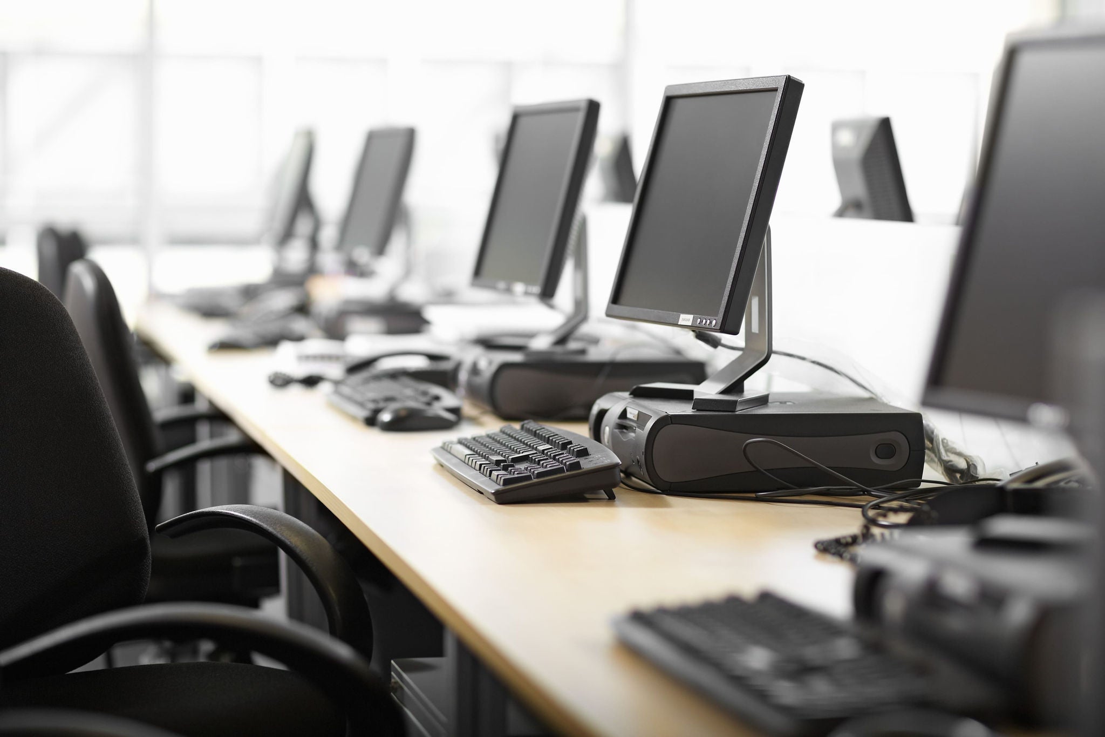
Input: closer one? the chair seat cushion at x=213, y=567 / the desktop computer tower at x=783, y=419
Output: The desktop computer tower
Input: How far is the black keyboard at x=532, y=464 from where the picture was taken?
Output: 211 centimetres
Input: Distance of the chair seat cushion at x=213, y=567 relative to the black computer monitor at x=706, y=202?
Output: 95 centimetres
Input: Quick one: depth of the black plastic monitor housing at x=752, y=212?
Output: 210 centimetres
